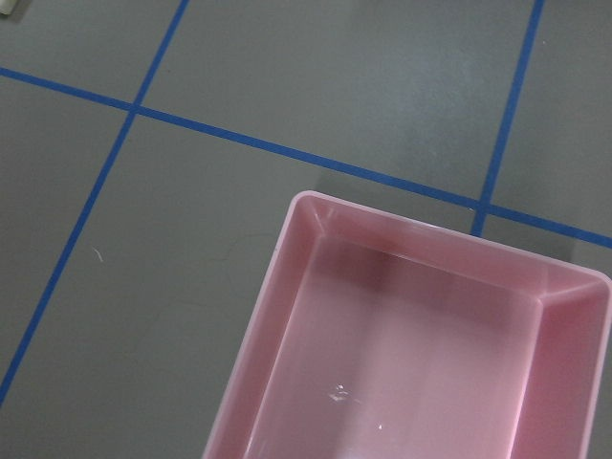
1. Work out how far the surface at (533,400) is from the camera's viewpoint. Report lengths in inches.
14.7 inches.
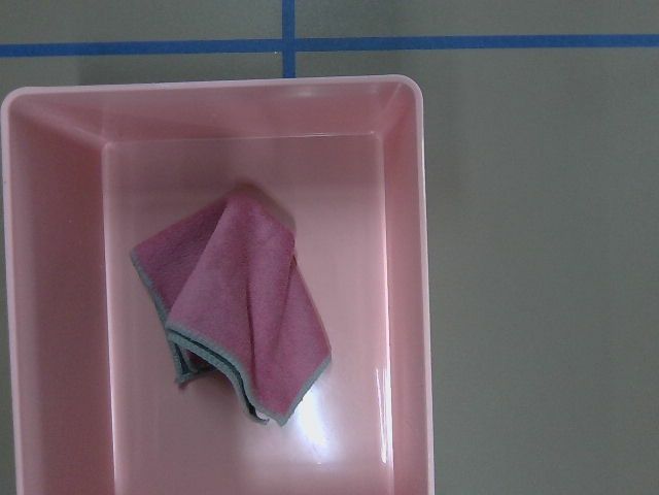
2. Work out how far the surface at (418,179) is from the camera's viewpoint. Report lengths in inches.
10.9 inches.
